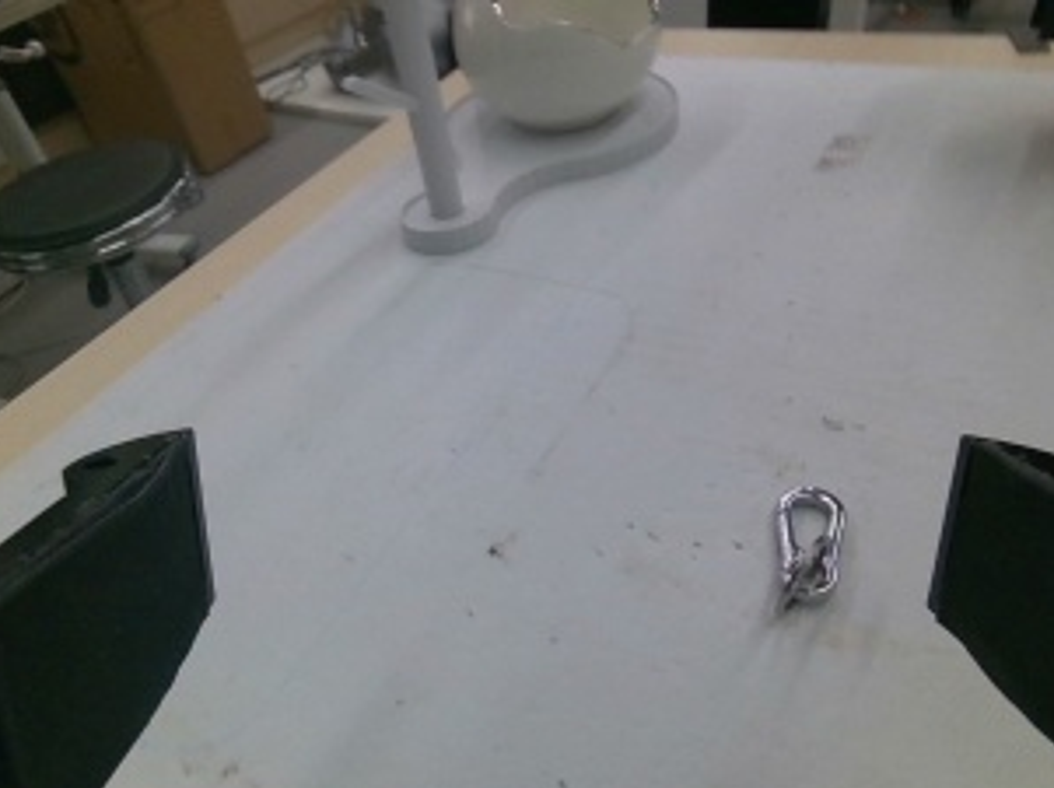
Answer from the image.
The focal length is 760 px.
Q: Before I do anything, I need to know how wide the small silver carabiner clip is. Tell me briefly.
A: 1.9 centimeters wide.
